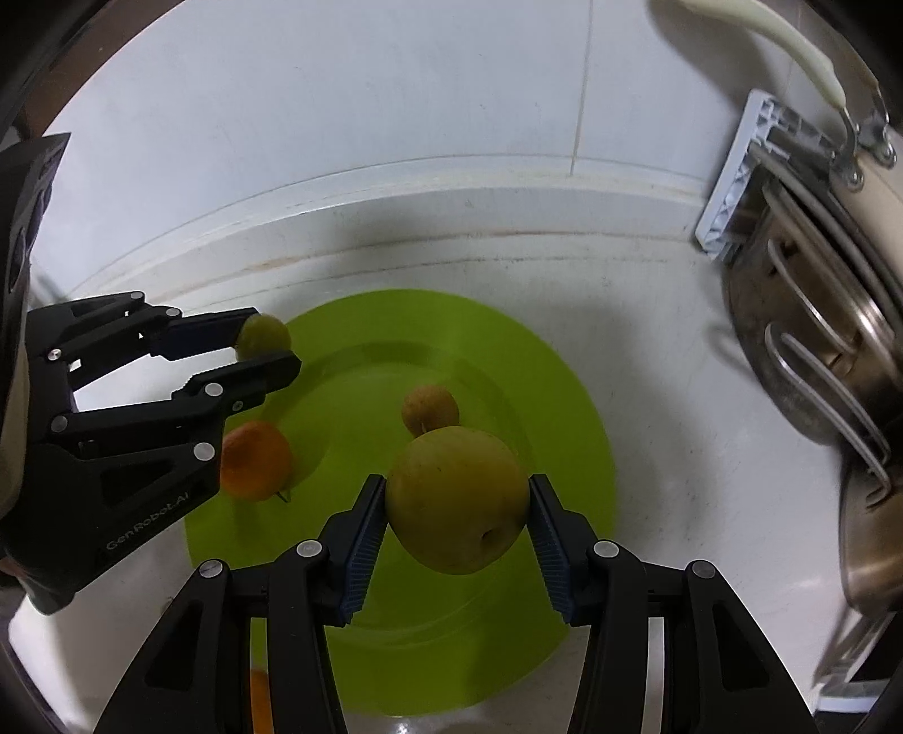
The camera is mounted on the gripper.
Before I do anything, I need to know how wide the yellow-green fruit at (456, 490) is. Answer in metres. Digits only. 0.042
